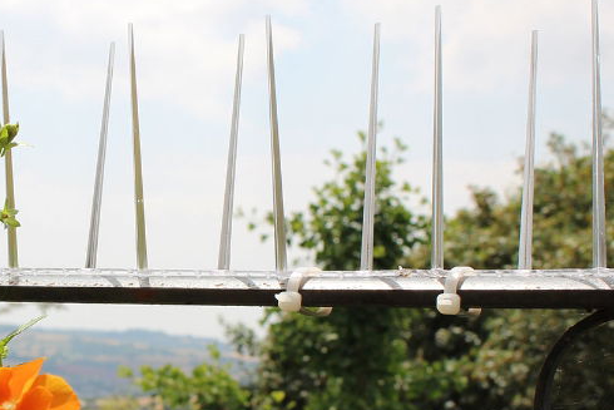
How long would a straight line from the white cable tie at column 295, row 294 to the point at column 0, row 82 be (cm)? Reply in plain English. The distance is about 31.9cm.
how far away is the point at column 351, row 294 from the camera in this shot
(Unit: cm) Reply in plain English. Approximately 74.7cm.
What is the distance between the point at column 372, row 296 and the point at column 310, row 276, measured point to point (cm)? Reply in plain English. 3.6cm or so.
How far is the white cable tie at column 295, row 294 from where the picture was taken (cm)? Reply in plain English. 73.8cm.
